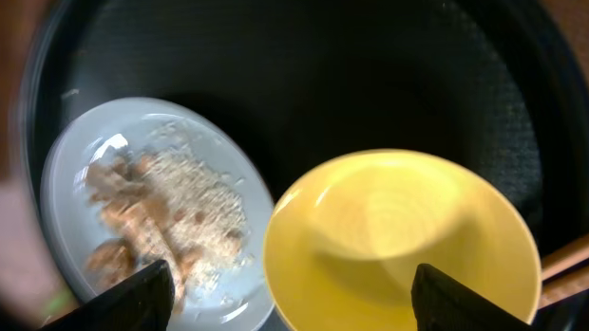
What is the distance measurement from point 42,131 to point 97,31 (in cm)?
9.0

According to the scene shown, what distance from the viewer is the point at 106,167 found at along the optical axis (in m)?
0.222

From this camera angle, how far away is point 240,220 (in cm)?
20.5

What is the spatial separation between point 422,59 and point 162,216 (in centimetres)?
18.2

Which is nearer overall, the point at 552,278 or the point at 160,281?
the point at 160,281

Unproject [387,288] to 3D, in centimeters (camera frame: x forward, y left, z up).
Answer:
(18.8, -5.6, -7.5)

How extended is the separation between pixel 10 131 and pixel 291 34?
0.259 metres

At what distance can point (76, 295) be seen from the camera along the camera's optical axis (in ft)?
0.818

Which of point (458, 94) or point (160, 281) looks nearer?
point (160, 281)

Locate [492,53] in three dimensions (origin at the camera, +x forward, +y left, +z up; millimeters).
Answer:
(147, -94, 53)

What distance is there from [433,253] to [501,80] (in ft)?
0.320

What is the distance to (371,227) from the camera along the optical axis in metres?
0.183

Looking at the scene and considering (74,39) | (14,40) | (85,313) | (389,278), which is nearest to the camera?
(85,313)

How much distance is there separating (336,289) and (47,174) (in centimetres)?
22.5

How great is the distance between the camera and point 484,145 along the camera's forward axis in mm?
158

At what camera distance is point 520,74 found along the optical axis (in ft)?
0.476

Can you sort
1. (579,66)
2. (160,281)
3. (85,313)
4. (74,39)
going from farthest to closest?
(74,39) > (579,66) > (160,281) > (85,313)

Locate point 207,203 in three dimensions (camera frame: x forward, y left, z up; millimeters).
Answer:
(202, 57, -25)

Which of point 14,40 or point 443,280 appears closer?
point 443,280

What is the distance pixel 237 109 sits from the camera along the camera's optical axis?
19.3 centimetres

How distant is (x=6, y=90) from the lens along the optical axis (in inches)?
9.73

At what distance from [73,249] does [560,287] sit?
1.025ft

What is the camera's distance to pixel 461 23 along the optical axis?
0.484ft
